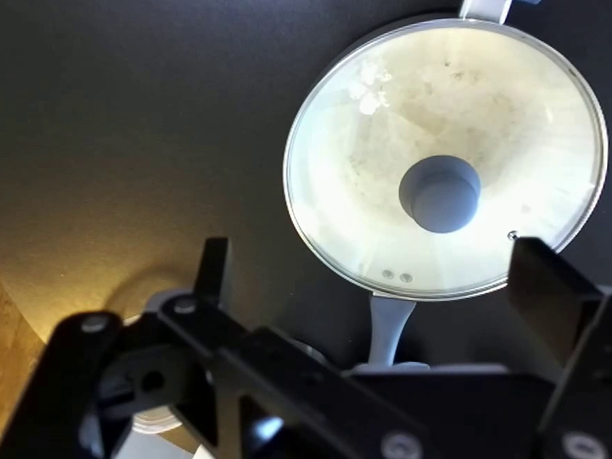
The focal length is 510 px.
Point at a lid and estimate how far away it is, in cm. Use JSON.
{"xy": [499, 146], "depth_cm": 49.7}
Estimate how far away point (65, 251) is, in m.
0.645
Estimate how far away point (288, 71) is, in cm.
49.0
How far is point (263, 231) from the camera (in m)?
0.587
